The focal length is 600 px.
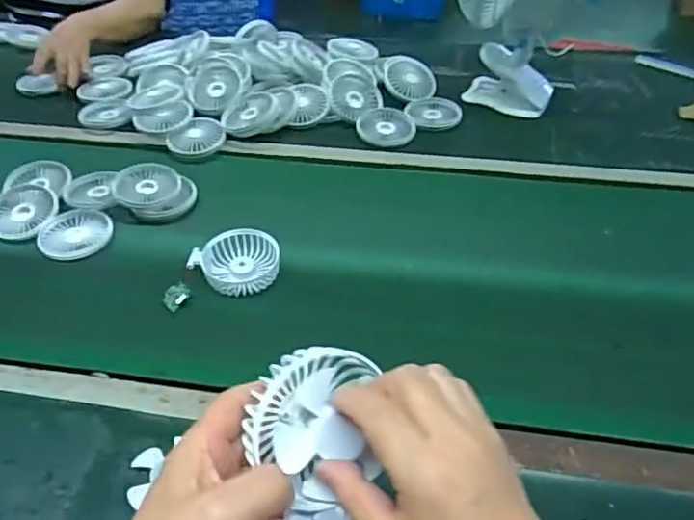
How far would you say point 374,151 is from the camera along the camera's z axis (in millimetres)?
971

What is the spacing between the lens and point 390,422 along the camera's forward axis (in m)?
0.302

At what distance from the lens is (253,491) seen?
0.952 ft

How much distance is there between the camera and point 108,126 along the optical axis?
1024 millimetres

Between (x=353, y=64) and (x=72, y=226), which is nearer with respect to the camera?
(x=72, y=226)

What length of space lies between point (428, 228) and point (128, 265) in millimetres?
444

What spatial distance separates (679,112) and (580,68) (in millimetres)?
219

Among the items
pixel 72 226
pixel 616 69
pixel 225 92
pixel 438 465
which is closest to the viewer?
pixel 438 465

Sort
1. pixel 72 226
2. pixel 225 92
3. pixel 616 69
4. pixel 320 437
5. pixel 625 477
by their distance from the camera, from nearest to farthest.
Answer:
pixel 320 437 → pixel 625 477 → pixel 72 226 → pixel 225 92 → pixel 616 69

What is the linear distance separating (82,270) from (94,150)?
197 mm

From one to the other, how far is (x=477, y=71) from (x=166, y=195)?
616 mm

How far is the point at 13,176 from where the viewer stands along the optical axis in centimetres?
89.5

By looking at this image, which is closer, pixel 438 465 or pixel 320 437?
pixel 438 465

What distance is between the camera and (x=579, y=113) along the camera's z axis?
1.047m

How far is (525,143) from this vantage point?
0.962 metres

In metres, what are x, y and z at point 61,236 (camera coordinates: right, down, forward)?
(-0.377, -0.031, 0.798)

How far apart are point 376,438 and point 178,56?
104.5 centimetres

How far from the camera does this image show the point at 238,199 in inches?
34.53

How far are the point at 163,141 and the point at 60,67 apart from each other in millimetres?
297

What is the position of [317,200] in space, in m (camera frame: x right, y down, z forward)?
(-0.044, -0.088, 0.899)

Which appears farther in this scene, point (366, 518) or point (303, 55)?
point (303, 55)

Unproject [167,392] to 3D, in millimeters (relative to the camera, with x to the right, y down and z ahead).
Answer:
(-183, 135, 615)

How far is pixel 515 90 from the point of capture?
40.11 inches
